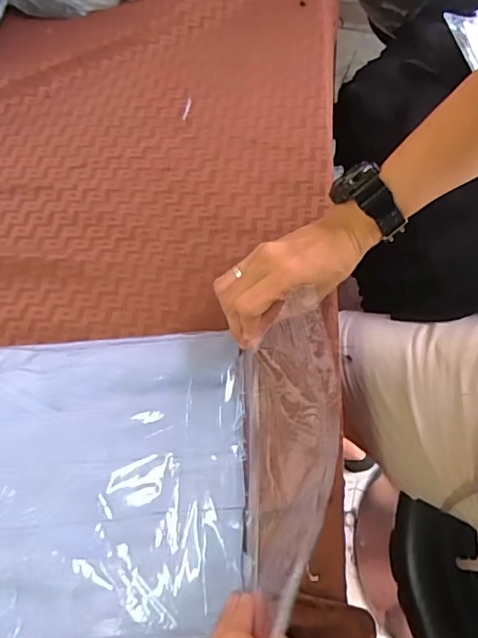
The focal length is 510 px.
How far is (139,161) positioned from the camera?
56.8 cm

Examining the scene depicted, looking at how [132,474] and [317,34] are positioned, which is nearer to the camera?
[132,474]

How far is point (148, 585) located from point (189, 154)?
399mm

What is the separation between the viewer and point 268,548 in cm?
39.2

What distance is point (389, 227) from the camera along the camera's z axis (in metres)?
0.406

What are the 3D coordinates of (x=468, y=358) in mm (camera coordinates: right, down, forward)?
(230, 37, 481)

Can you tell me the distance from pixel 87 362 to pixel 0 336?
0.101 m

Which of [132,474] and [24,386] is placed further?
[24,386]

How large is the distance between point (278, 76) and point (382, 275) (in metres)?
0.267

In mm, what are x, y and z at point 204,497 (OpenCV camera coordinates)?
(-19, 126, 403)

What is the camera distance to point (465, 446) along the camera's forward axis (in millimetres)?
463

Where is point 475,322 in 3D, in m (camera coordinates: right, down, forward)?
(0.252, 0.002, 0.505)

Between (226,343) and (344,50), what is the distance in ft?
3.353

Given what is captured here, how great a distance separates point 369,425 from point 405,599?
16.7 centimetres

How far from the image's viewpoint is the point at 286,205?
0.512 meters

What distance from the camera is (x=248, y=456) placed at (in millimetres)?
417

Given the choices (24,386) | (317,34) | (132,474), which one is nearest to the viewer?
(132,474)

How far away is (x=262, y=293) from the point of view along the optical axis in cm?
38.4

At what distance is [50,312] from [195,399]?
17.5 cm

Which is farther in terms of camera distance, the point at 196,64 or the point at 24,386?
the point at 196,64

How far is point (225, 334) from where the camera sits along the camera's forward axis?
0.460 m

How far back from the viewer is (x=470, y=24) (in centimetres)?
51.8

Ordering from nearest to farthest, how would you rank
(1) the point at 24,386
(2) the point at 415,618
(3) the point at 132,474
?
(3) the point at 132,474 < (1) the point at 24,386 < (2) the point at 415,618
